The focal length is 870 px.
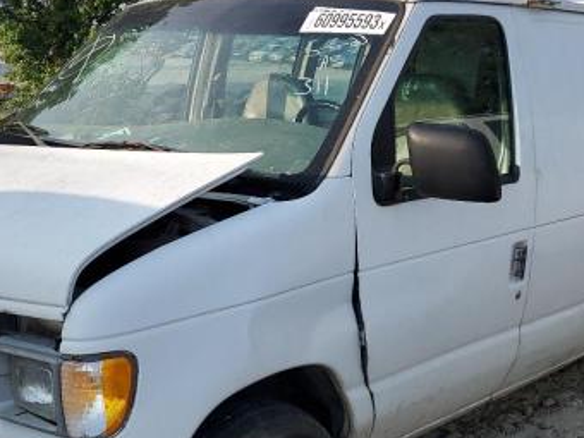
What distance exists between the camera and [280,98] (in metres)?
3.23

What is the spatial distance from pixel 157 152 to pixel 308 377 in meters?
0.94

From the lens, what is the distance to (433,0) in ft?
10.9

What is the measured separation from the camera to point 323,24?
326cm

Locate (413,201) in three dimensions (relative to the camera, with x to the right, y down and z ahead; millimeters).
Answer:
(424, -59, 3088)

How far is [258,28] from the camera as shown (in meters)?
3.43

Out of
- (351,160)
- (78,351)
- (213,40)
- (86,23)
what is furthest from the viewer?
(86,23)

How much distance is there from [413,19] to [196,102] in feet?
2.87

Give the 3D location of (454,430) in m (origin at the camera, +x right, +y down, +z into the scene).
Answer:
(0.85, 1.11, 4.56)

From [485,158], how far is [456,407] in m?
1.21

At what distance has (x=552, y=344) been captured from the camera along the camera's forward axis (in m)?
3.98

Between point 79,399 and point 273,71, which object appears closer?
point 79,399

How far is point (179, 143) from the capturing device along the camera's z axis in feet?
10.4

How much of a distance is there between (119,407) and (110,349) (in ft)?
0.55

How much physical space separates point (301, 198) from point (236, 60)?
92 cm

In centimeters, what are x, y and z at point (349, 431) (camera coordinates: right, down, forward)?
(20, 74, 302)

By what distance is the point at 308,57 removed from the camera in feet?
10.5

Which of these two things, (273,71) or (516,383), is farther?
(516,383)

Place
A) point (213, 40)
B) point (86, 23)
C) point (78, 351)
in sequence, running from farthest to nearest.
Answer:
point (86, 23) → point (213, 40) → point (78, 351)

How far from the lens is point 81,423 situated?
228 cm

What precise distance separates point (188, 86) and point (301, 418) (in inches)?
56.6

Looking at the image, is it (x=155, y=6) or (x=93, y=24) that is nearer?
(x=155, y=6)

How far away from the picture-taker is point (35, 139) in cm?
344
